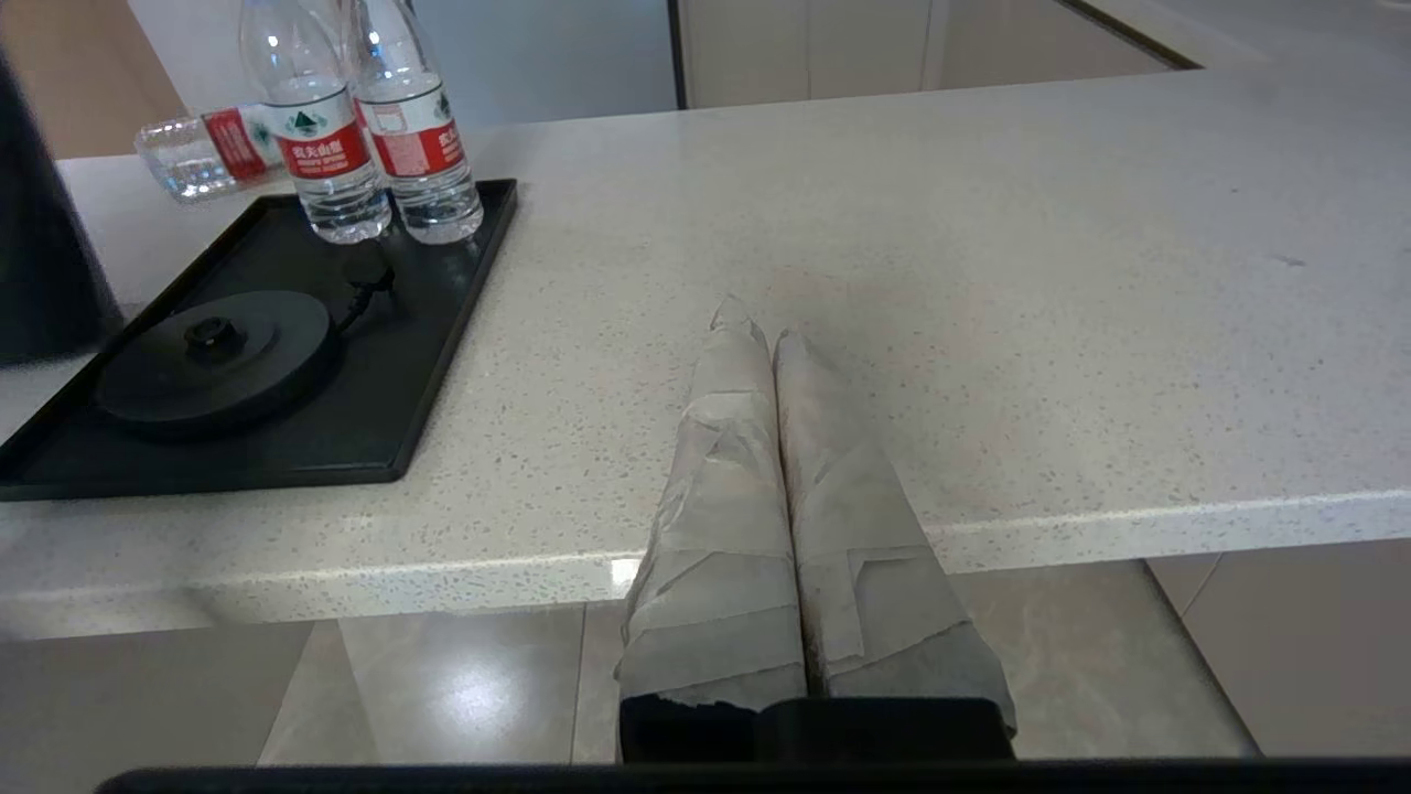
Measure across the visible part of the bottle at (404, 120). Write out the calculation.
Physical size ≈ 6.3 cm
Endpoints: (370, 133), (448, 104)
Size in the image = √((448 - 370)² + (133 - 104)²) = 83 px
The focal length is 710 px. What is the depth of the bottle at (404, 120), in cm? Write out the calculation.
Distance from the camera = focal length · physical size / size in the image = 710 · 6.3 / 83 = 53.9 cm
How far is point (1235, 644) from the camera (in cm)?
102.2
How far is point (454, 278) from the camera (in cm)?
54.0
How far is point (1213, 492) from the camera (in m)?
0.354
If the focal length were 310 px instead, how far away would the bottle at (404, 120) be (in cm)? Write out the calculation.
Distance from the camera = focal length · physical size / size in the image = 310 · 6.3 / 83 = 23.5 cm
